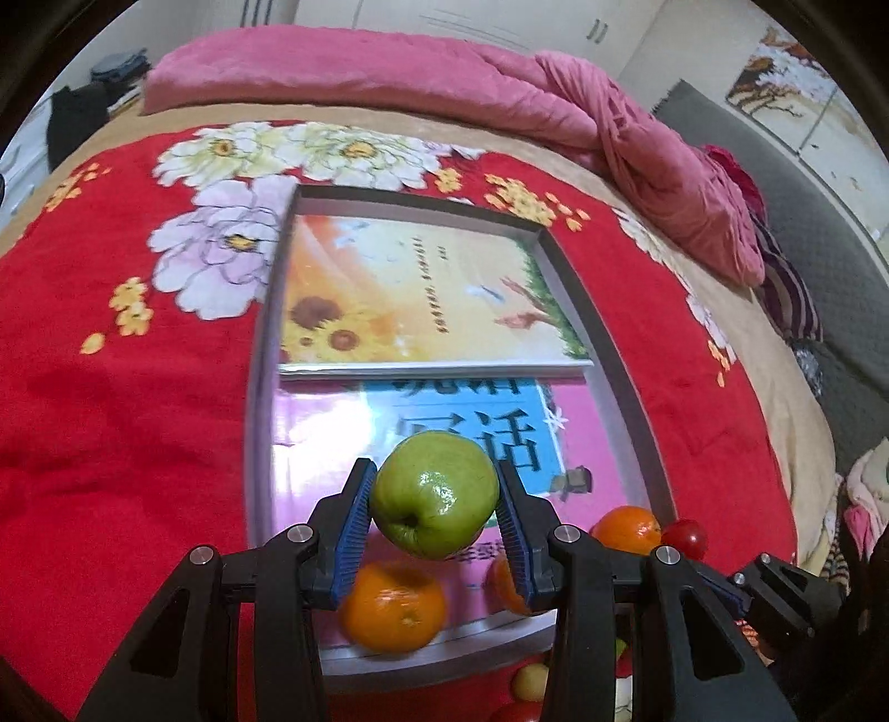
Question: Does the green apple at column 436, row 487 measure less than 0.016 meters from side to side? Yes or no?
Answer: no

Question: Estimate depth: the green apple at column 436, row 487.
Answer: Maybe 0.088 meters.

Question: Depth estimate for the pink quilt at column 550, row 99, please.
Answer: Somewhere near 0.492 meters.

